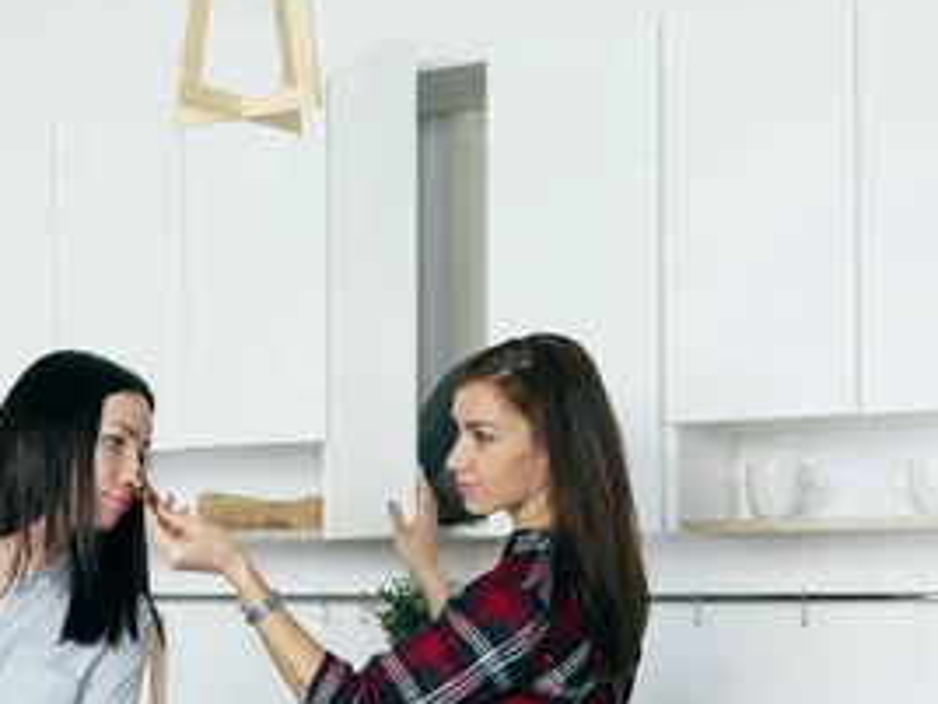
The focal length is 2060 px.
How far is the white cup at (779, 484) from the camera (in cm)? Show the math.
Opposite edges: (743, 487), (815, 487)
Actual size: about 11.4 cm
Size in pixels = 815 - 743 = 72 px
Distance = focal length * actual size / size in pixels = 2060 * 11.4 / 72 = 326.2 cm
